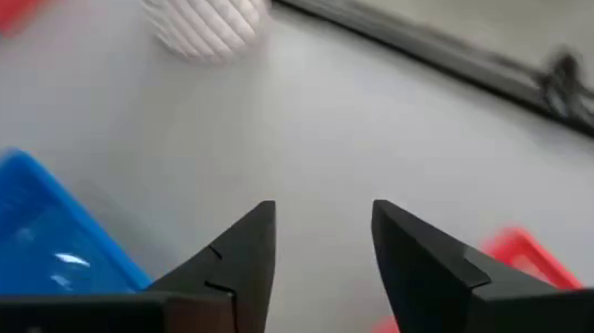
how much further forward from the gripper tips to the blue basket at pixel (25, 237)
Report lengths in inches.
Around 5 in forward.

Side offset from my fingertips to the blue basket at pixel (25, 237)? Report lengths in inches.
Should be 8 in to the left.

For the hand to aim right at the blue basket at pixel (25, 237), up or down according to its camera?
Move down in the image.

